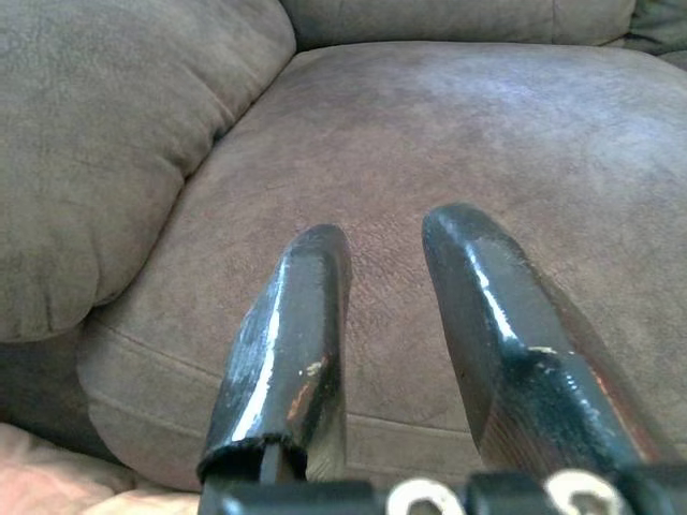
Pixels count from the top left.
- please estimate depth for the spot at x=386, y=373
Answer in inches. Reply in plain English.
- The z-distance from the camera to the spot at x=386, y=373 is 9.2 in.
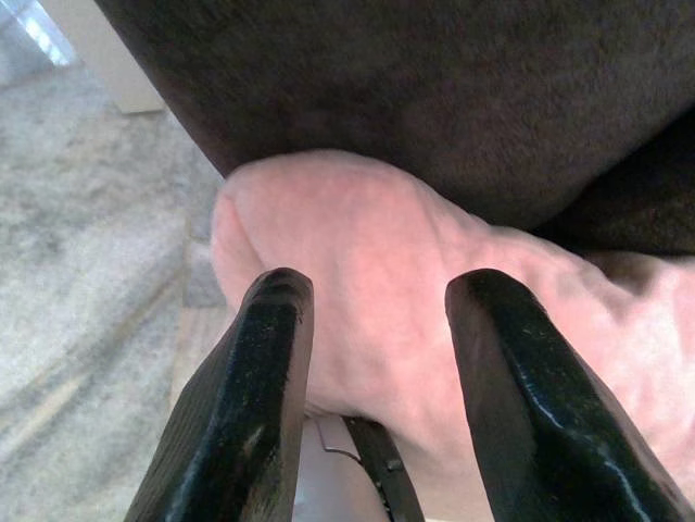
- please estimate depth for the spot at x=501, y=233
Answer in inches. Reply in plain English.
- The z-distance from the camera to the spot at x=501, y=233 is 8.3 in.
